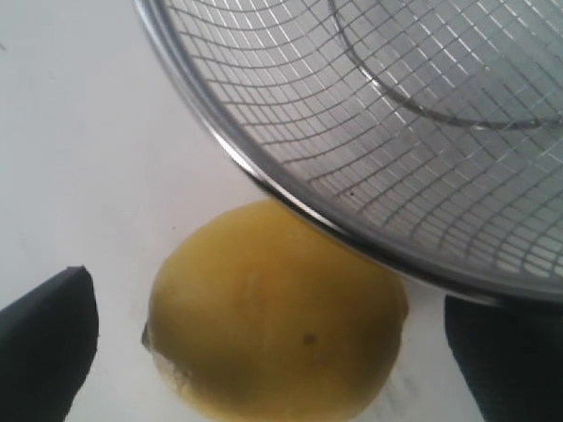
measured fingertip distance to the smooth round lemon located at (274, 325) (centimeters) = 1.8
